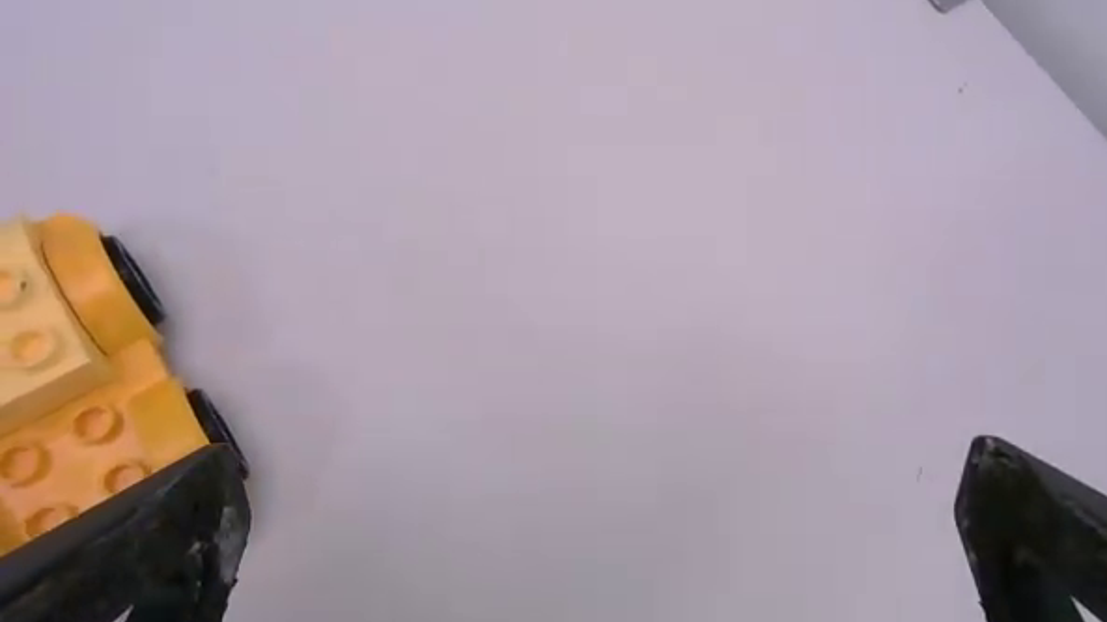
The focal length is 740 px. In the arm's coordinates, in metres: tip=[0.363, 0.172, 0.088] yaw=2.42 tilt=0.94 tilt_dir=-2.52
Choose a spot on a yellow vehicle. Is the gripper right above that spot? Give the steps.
Yellow vehicle: at (98, 415)
Spot straight below the gripper: (476, 529)
Gap right in the image ≈ -0.096 m
Gap up in the image ≈ 0.024 m
Image right, in the arm's axes = (cos(yaw), sin(yaw)) = (cos(2.42), sin(2.42)) = (-0.751, 0.661)
Image up, in the arm's axes = (-sin(yaw), cos(yaw)) = (-0.661, -0.751)
Move = gap right * image right + gap up * image up = -0.096 * (-0.751, 0.661) + 0.024 * (-0.661, -0.751) = (0.056, -0.081) m
New position = tip + move = (0.363, 0.172) + (0.056, -0.081) = (0.419, 0.091) m
Distance to move = sqrt(0.056^2 + (-0.081)^2) = 0.098 m
Lined up (within 0.02 m)? 0.098 >= 0.02, so no
